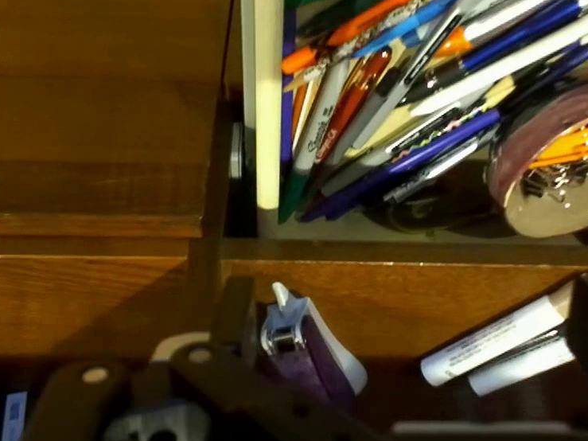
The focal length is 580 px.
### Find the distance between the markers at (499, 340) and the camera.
0.324 m

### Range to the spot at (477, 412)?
0.411 m

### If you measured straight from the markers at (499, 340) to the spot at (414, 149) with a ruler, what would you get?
0.130 m

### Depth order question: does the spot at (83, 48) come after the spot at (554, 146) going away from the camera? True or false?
true

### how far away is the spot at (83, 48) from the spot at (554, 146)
0.307 m

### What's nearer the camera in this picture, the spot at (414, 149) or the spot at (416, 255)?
the spot at (416, 255)

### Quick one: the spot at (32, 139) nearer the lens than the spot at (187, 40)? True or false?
true

